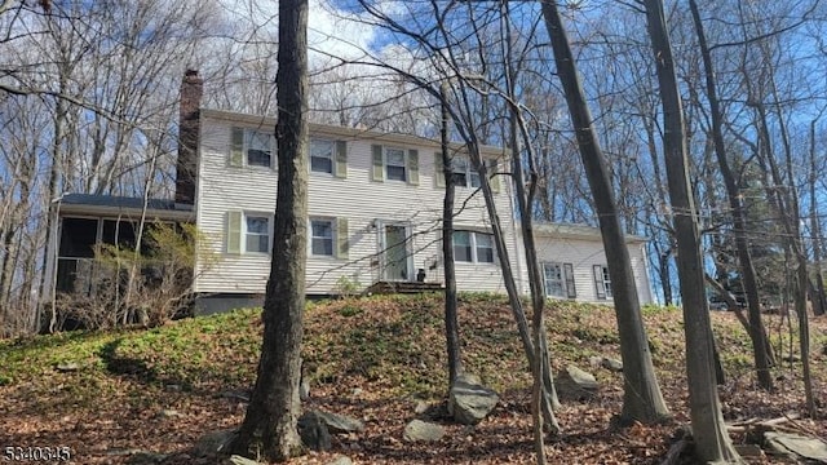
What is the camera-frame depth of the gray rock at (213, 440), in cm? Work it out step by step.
Edges: (195, 445), (236, 436)
Real size across the line of sight: about 41.3 cm
Size in the image = sqrt((236 - 195)^2 + (445 - 436)^2) = 42 px
Focal length: about 550 px
Distance from the camera = focal length * real size / size in the image = 550 * 41.3 / 42 = 540.8 cm
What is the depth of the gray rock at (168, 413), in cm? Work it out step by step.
Edges: (155, 413), (183, 413)
Real size across the line of sight: about 38.6 cm
Size in the image = 183 - 155 = 28 px
Distance from the camera = focal length * real size / size in the image = 550 * 38.6 / 28 = 758.2 cm
